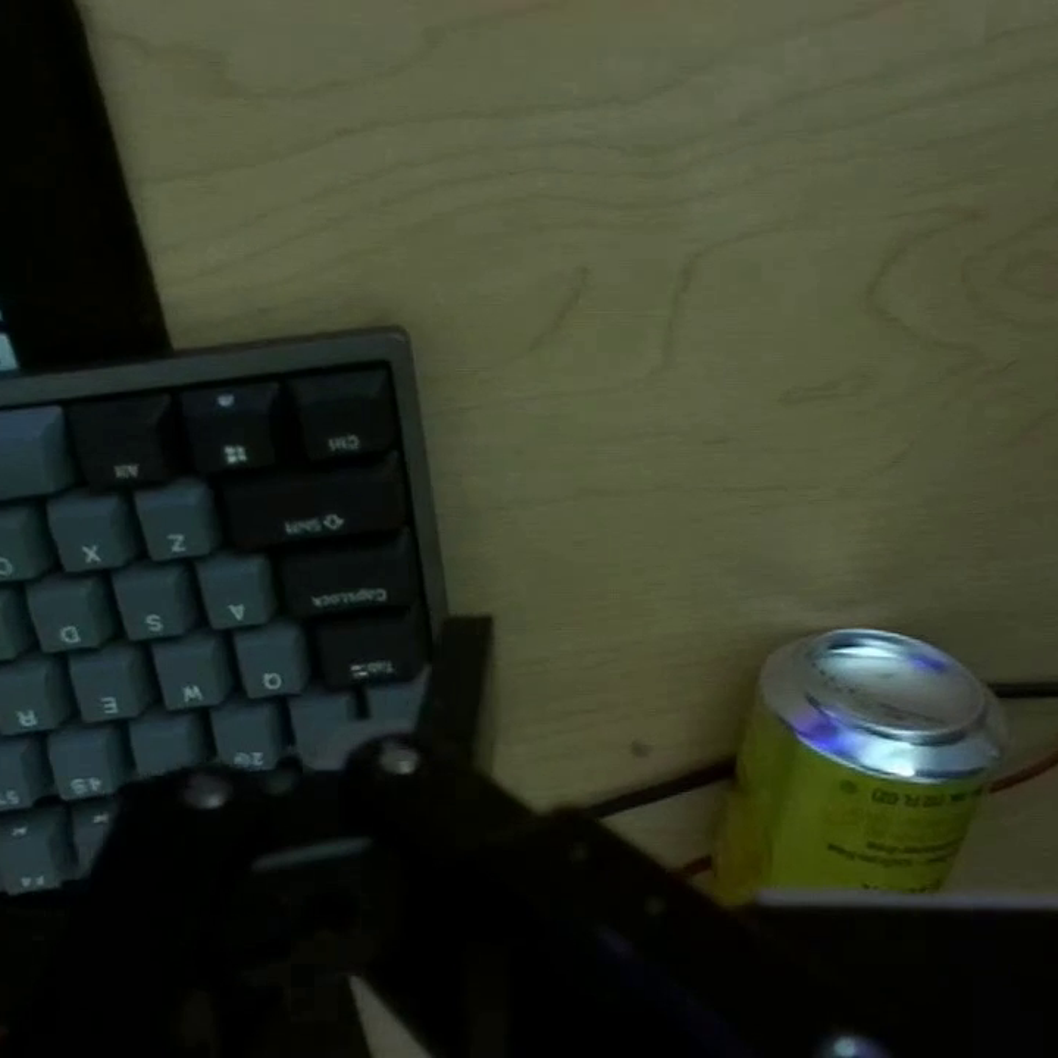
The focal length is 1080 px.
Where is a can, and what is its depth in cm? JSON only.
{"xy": [863, 794], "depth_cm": 27.0}
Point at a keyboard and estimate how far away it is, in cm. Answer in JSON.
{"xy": [38, 617], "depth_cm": 25.5}
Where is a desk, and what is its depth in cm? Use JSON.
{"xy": [775, 340], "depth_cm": 28.5}
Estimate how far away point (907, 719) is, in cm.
27.9
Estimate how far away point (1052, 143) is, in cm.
27.3
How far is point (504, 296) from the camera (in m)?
0.271
